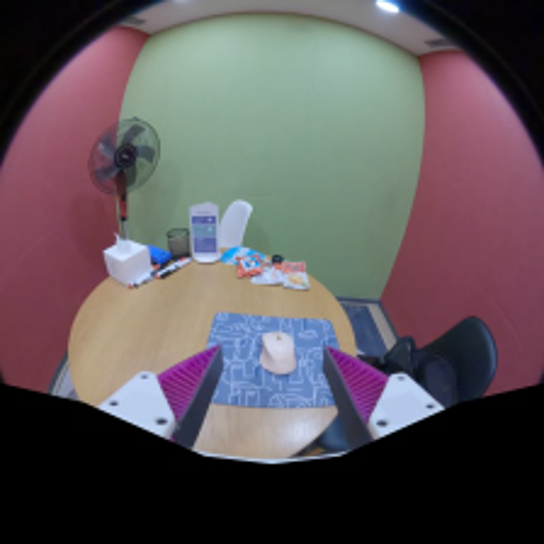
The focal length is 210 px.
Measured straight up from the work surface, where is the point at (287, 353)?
4.1 cm
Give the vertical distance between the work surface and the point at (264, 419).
0.0 cm
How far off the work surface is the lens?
37.1 cm
